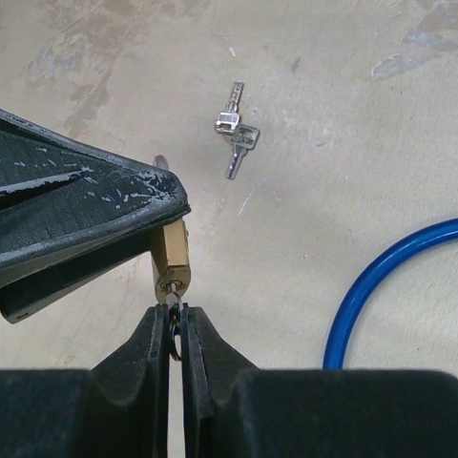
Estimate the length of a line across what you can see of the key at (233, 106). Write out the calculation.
Real size ≈ 3.5 cm
Edges: (221, 132), (242, 90)
Size in pixels = √((242 - 221)² + (132 - 90)²) = 47 px
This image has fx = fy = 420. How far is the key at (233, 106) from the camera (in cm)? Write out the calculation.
Depth = focal length × real size / size in pixels = 420 × 3.5 / 47 = 31.3 cm
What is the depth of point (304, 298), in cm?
27.7
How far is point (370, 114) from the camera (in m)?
0.27
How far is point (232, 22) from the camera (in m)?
0.32
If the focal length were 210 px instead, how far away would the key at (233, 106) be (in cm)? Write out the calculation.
Depth = focal length × real size / size in pixels = 210 × 3.5 / 47 = 15.6 cm
